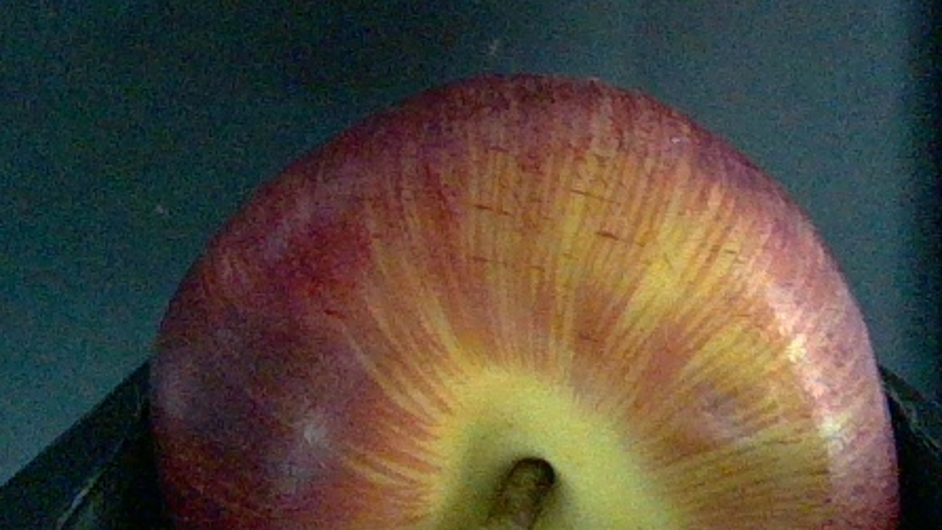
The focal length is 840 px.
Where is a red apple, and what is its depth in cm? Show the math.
Position in the image: (518, 393)
Edge pixels: (153, 382), (877, 382)
Apparent span = 877 − 153 = 724 px
Real span ≈ 6.5 cm
Distance = focal length × real span ÷ apparent span = 840 × 6.5 ÷ 724 = 7.5 cm
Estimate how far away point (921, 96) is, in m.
0.310
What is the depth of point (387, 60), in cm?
28.8
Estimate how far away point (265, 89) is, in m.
0.281
